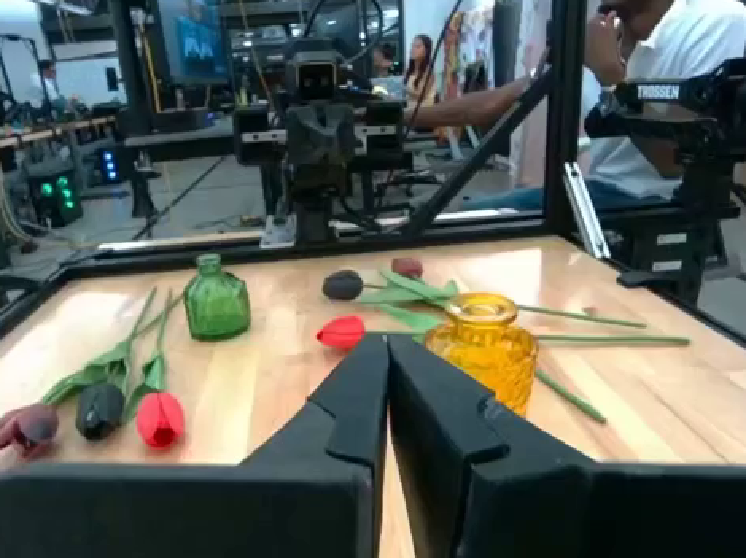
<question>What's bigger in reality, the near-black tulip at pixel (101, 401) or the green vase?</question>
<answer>The green vase</answer>
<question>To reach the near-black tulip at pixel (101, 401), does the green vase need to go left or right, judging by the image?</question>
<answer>Left</answer>
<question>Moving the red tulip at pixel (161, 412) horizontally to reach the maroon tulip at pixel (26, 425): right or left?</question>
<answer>Left</answer>
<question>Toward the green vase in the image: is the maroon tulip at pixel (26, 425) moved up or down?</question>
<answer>Up</answer>
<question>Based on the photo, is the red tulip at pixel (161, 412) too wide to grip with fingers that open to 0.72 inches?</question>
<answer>Yes</answer>
